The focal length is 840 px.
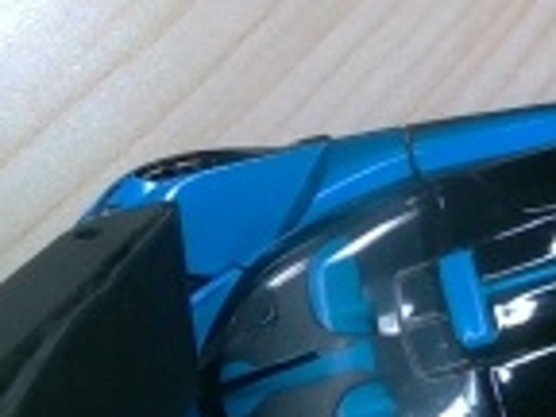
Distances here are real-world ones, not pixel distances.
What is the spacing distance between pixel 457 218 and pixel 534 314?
17 millimetres

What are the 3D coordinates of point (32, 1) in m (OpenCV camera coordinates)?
(-0.045, -0.039, 0.172)

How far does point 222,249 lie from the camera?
0.372ft

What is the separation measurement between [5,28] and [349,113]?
6.7cm

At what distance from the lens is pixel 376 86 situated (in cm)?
15.1

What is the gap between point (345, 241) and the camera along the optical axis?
0.109 meters

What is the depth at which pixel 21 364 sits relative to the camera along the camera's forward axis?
7.0 cm

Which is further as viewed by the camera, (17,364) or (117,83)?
(117,83)

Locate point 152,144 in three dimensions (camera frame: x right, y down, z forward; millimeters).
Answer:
(-20, -11, 151)

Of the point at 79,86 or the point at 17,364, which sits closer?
the point at 17,364

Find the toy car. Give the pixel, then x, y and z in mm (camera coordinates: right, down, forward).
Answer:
[550, 368], at (30, 18, 88)

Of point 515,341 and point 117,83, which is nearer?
point 515,341

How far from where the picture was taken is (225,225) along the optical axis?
0.114 m

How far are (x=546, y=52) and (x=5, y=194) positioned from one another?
97 millimetres

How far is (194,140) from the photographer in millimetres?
151

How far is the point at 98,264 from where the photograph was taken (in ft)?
0.264

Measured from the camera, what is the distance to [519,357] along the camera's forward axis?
3.51 inches

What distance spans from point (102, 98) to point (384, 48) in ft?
0.167
